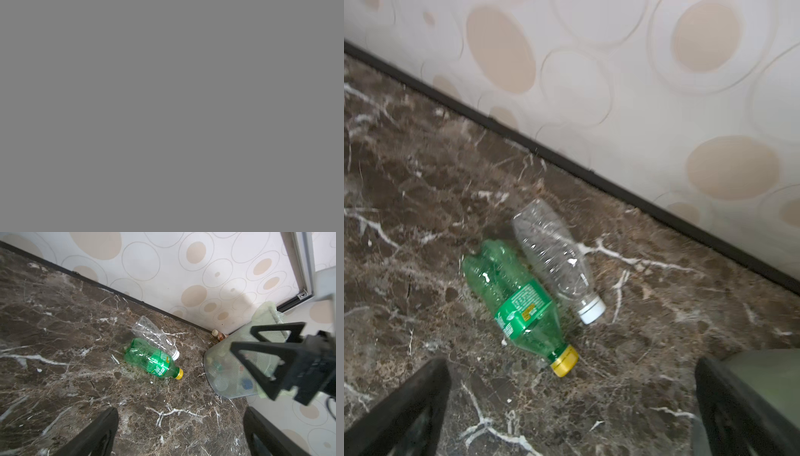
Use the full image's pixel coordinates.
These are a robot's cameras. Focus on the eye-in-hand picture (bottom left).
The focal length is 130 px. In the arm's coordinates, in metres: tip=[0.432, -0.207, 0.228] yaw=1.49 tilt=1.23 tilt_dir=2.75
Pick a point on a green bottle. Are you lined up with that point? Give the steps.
Green bottle: pixel (152, 359)
Spot straight below the gripper: (96, 433)
Gap right in the image ≈ 0.056 m
Gap up in the image ≈ 0.133 m
Image right, in the arm's axes = (cos(yaw), sin(yaw)) = (cos(1.49), sin(1.49)) = (0.081, 0.997)
Image up, in the arm's axes = (-sin(yaw), cos(yaw)) = (-0.997, 0.081)
Move = gap right × image right + gap up × image up = 0.056 × (0.081, 0.997) + 0.133 × (-0.997, 0.081) = (-0.128, 0.067) m
Target = tip + move = (0.432, -0.207) + (-0.128, 0.067) = (0.304, -0.140) m
Length of the move = √((-0.128)² + 0.067²) = 0.144 m
Lined up (within 0.02 m)? 0.144 ≥ 0.02, so no
